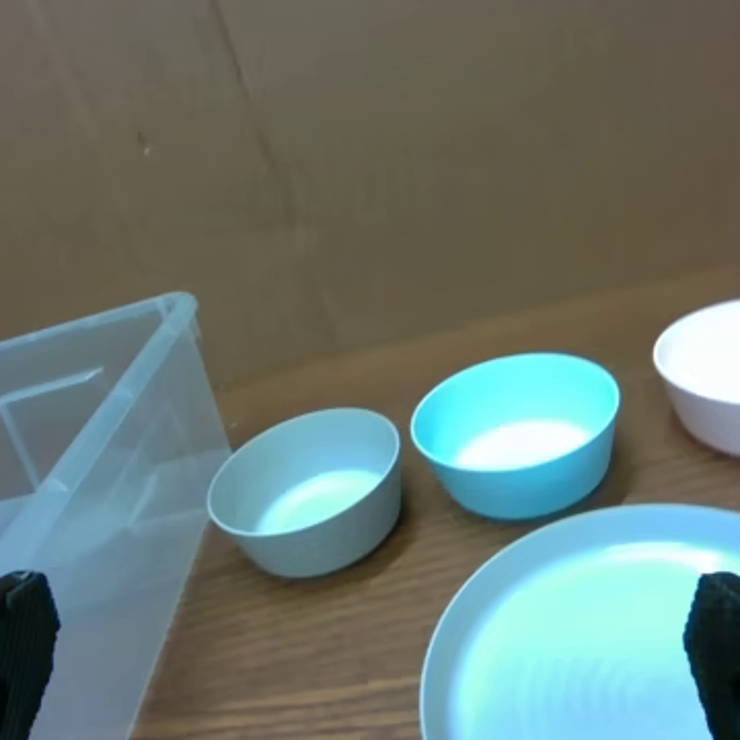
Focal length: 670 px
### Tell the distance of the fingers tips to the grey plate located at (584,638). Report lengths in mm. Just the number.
231

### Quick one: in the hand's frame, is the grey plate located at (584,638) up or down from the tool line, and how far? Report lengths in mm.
155 down

